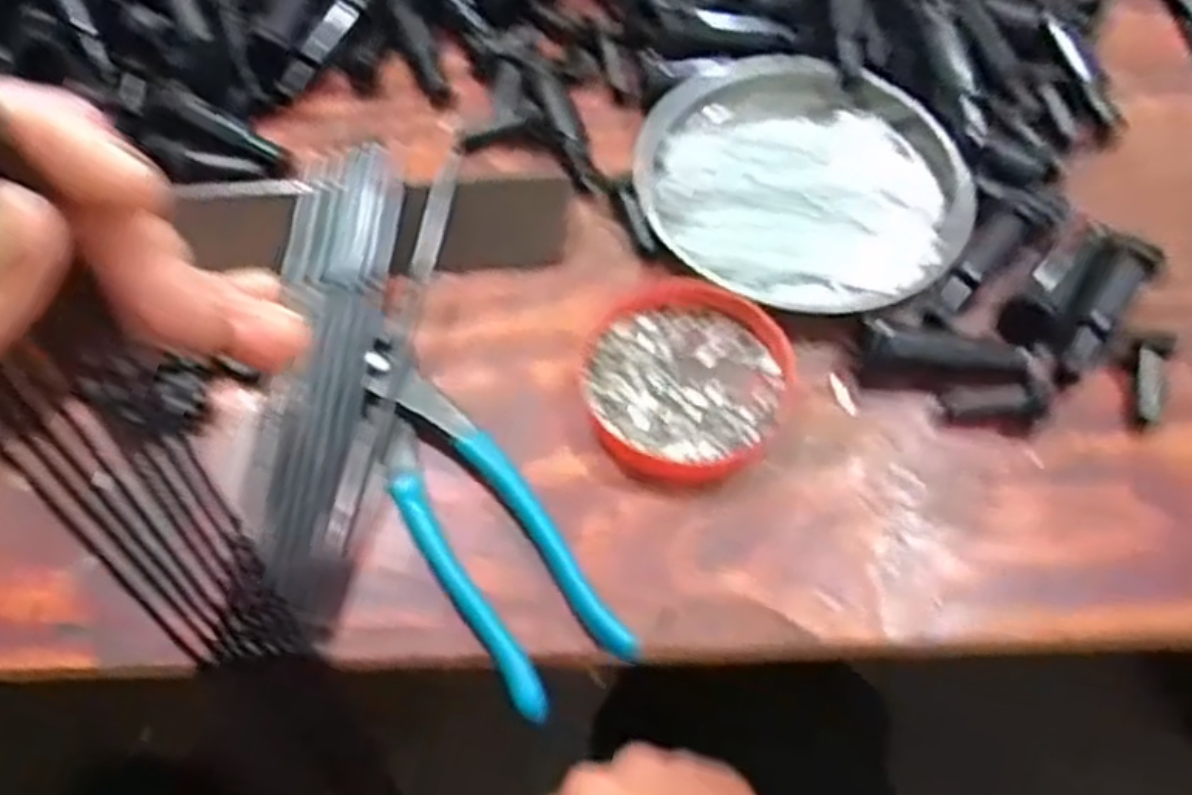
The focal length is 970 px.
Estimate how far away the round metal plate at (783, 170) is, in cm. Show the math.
Edge pixels: (634, 185), (976, 187)
True span ≈ 14.5 cm
Apparent span = sqrt((976 - 634)^2 + (187 - 185)^2) = 342 px
Distance = focal length * true span / apparent span = 970 * 14.5 / 342 = 41.1 cm
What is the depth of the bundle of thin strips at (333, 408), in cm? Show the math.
Edge pixels: (450, 155), (323, 642)
True span ≈ 19.8 cm
Apparent span = sqrt((450 - 323)^2 + (642 - 155)^2) = 503 px
Distance = focal length * true span / apparent span = 970 * 19.8 / 503 = 38.2 cm
